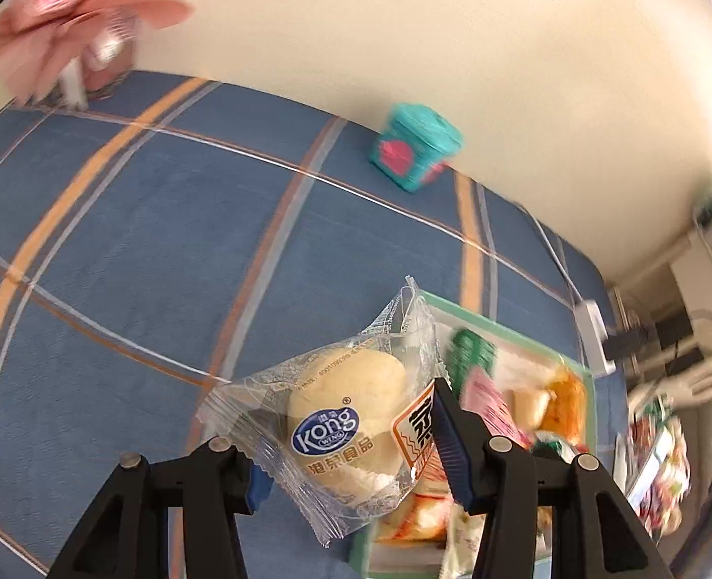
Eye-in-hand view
the surface at <315, 239> depth value:
278 mm
the surface at <356, 228> depth value:
303 mm
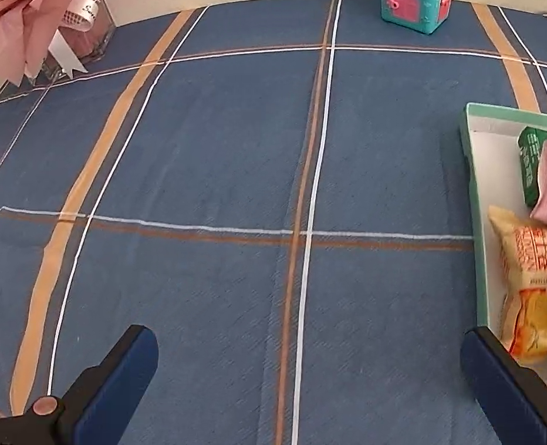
the surface at <440, 28> depth value:
358 mm
the surface at <108, 286> depth value:
263 mm
